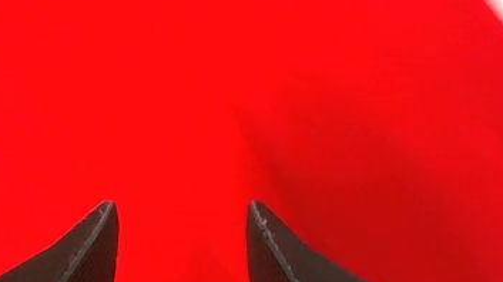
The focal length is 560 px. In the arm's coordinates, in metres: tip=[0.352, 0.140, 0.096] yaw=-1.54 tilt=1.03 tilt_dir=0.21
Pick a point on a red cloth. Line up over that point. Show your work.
Red cloth: at (158, 4)
Spot straight below the gripper: (240, 215)
Gap right in the image ~ -0.034 m
Gap up in the image ~ 0.091 m
Image right, in the arm's axes = (cos(yaw), sin(yaw)) = (cos(-1.54), sin(-1.54)) = (0.031, -1.000)
Image up, in the arm's axes = (-sin(yaw), cos(yaw)) = (1.000, 0.031)
Move = gap right * image right + gap up * image up = -0.034 * (0.031, -1.000) + 0.091 * (1.000, 0.031) = (0.090, 0.037) m
Target = tip + move = (0.352, 0.140) + (0.090, 0.037) = (0.442, 0.177) m
Distance to move = sqrt(0.090**2 + 0.037**2) = 0.097 m
Lined up before the move (within 0.02 m)? 0.097 >= 0.02, so no
